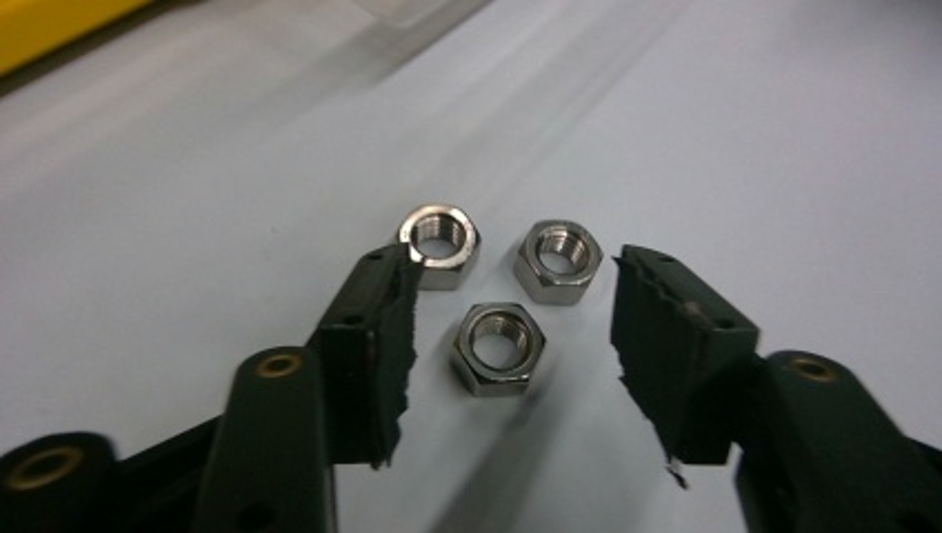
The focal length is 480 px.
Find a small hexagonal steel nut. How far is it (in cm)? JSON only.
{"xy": [554, 287], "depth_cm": 12.7}
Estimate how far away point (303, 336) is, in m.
0.125
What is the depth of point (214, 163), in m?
0.151
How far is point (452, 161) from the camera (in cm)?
15.8
